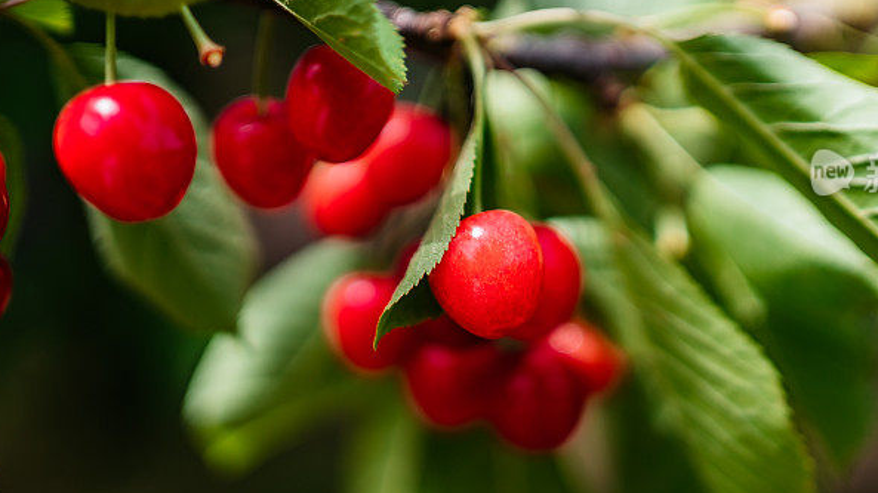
- i need the depth for the ripe red cherry near (126,150)
- Approx. 14.2 cm
- i need the depth for the spot at pixel (147,237)
- Approx. 19.3 cm
- i need the depth for the spot at pixel (237,271)
- Approx. 20.0 cm
- i need the depth for the spot at pixel (758,208)
- Approx. 20.9 cm
- i need the depth for the spot at pixel (818,243)
- Approx. 20.0 cm
- Between the spot at pixel (758,208) and the ripe red cherry near (126,150), how far is it?
- Approx. 12.4 cm
- What's the spatial distance between the spot at pixel (147,237) and the spot at pixel (818,243)?
- Approx. 13.0 cm
